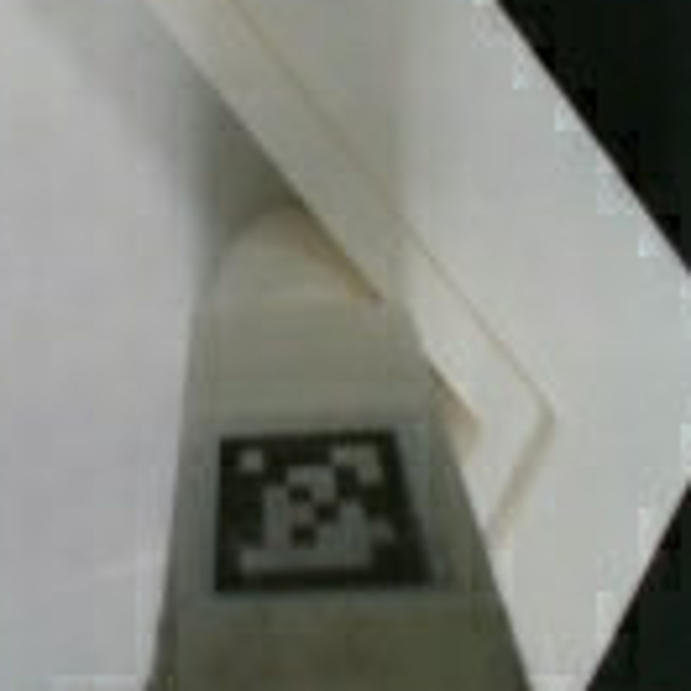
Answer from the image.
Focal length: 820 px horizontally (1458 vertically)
the spot at pixel (81,175) vs the leg seen at (332,541) farther - The spot at pixel (81,175)
more distant of the spot at pixel (651,18) / the spot at pixel (520,295) - The spot at pixel (651,18)
the spot at pixel (489,232) observed depth - 11.8cm
